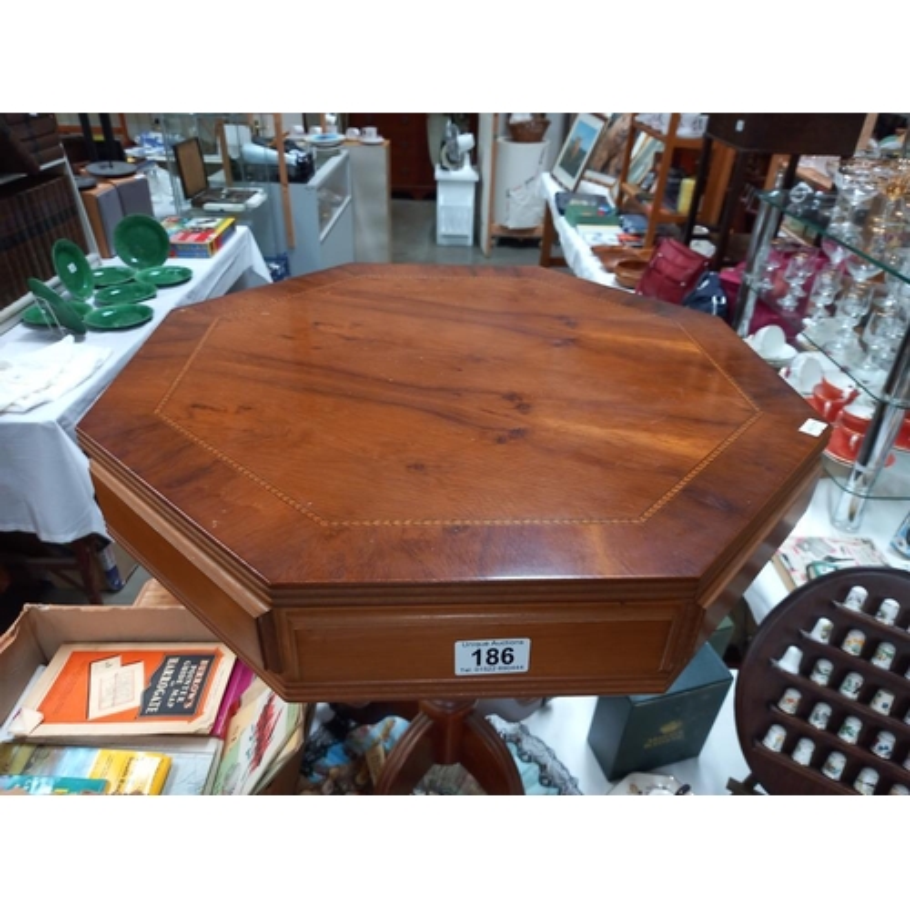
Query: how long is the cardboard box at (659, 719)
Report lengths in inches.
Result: 6.0in.
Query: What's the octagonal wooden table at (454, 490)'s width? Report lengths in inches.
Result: 20.7in.
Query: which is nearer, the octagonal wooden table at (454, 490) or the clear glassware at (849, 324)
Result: The octagonal wooden table.
